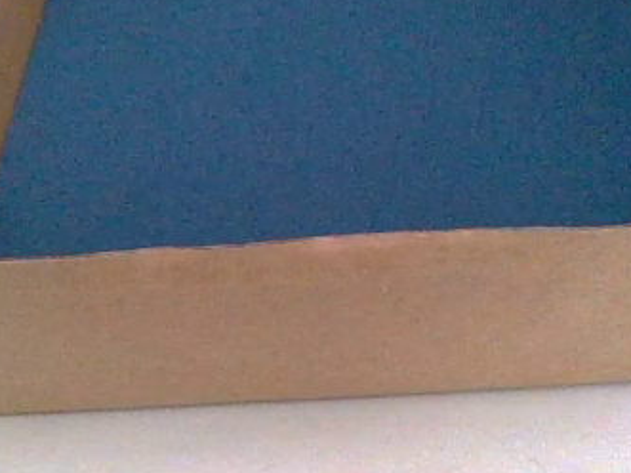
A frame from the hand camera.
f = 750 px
### Which object lies further away from the lens, the surface at (286, 136) or the box @ (332, 317)? Reply in plain English.
The surface at (286, 136) is further.

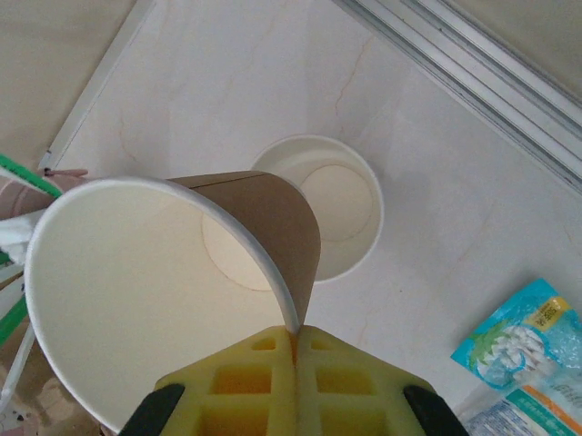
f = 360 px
### Which object lies further away from the lens, the surface at (31, 423) or the takeout coffee cup @ (136, 300)? Reply in plain English.
The surface at (31, 423) is further.

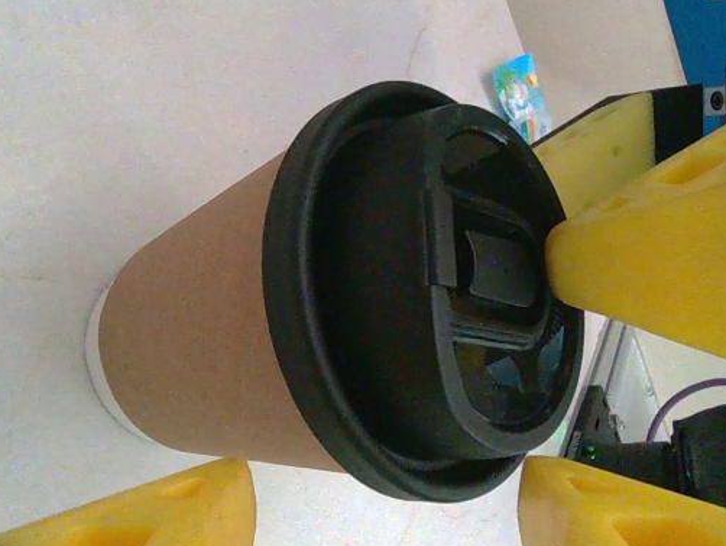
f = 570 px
### Which object lies further away from the lens, the surface at (518, 320) or the surface at (395, 9)? Reply in plain English.
The surface at (395, 9) is further.

